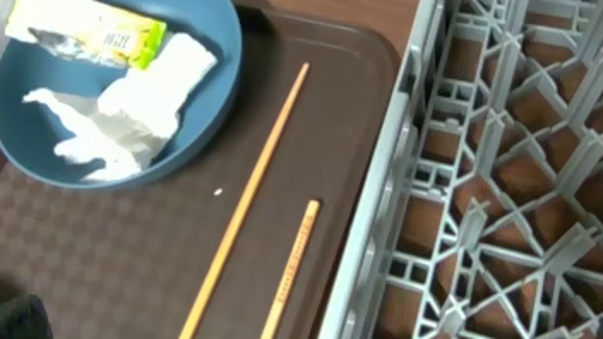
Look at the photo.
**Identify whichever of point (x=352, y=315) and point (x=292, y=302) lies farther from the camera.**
Point (x=292, y=302).

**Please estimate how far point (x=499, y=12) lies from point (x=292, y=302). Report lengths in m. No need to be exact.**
0.27 m.

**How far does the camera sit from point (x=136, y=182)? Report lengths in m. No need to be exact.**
0.39 m.

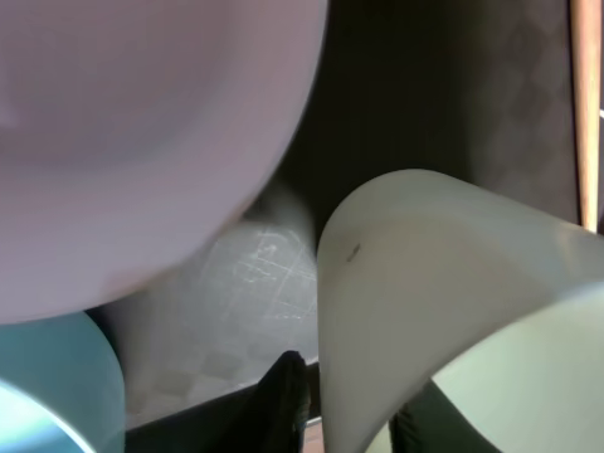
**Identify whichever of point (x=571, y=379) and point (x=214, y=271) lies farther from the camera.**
Point (x=214, y=271).

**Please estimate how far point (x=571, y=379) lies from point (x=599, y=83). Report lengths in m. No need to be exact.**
0.09 m.

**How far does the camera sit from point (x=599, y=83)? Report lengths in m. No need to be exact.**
0.11 m.

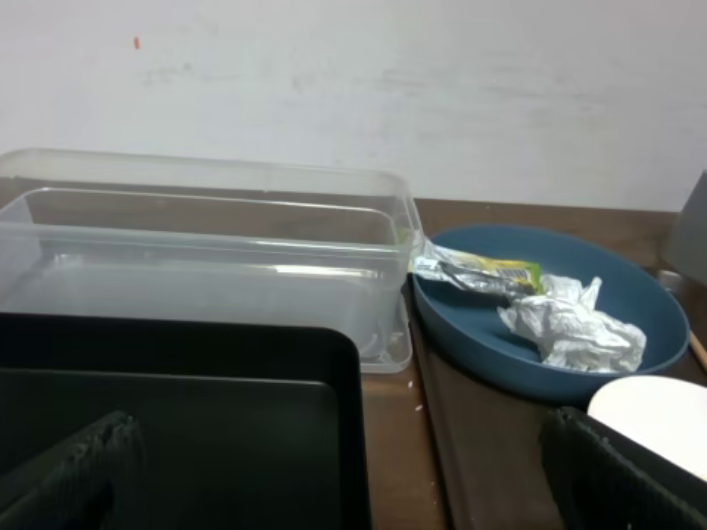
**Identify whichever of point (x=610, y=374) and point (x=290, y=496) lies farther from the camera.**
Point (x=610, y=374).

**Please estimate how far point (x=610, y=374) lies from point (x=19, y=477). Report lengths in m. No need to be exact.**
0.31 m.

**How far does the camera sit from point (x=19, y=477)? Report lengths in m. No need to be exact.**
0.06 m.

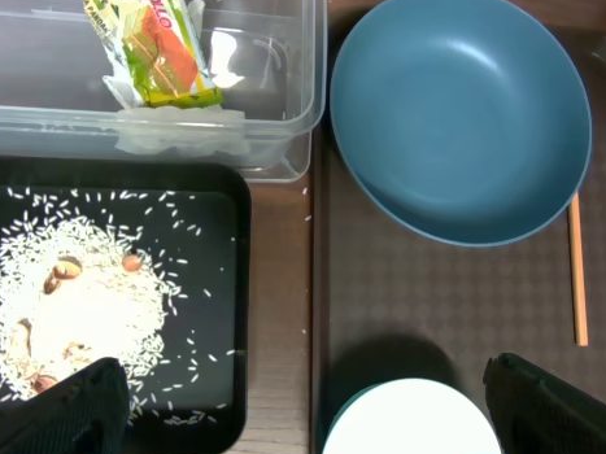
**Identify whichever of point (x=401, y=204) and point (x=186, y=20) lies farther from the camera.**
Point (x=401, y=204).

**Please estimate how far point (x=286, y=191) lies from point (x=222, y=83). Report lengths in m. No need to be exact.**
0.10 m.

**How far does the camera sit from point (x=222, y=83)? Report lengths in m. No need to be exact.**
0.33 m.

